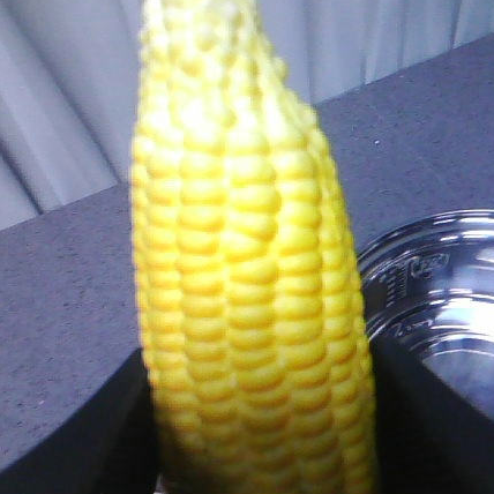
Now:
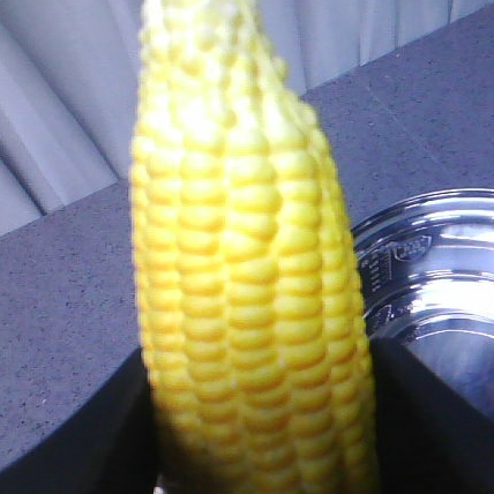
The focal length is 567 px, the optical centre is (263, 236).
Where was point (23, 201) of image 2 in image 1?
[21, 199]
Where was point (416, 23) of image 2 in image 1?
[421, 47]
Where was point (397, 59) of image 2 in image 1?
[401, 80]
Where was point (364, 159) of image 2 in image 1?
[370, 177]
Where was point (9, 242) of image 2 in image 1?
[1, 243]
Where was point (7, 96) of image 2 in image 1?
[15, 91]
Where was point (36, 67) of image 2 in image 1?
[46, 63]
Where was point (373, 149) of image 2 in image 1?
[379, 167]
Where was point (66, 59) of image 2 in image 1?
[76, 57]
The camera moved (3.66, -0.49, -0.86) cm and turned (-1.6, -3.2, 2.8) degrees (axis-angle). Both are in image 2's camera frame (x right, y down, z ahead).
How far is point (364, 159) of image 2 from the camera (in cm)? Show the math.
In image 1: (370, 177)
Lens distortion: small
Corrected for the turn = (370, 177) rotated by (1.6, 3.2, -2.8) degrees = (400, 154)
Parallax in x = 400 - 364 = 36 px
Pixels from centre = 400 - 263 = 137 px
Depth = (focal length * move right - pixels from centre * move ahead) / parallax = (567 * 3.66 - 137 * (-0.86)) / 36 = (2075.22 - (-117.82)) / 36 = 2193.04 / 36 = 60.9 cm
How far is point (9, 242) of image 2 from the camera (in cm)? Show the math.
In image 1: (1, 243)
Lens distortion: small
Corrected for the turn = (1, 243) rotated by (1.6, 3.2, -2.8) degrees = (39, 239)
Parallax in x = 39 - 9 = 30 px
Pixels from centre = 39 - 263 = -224 px
Depth = (focal length * move right - pixels from centre * move ahead) / parallax = (567 * 3.66 - (-224) * (-0.86)) / 30 = (2075.22 - 192.64) / 30 = 1882.58 / 30 = 62.8 cm
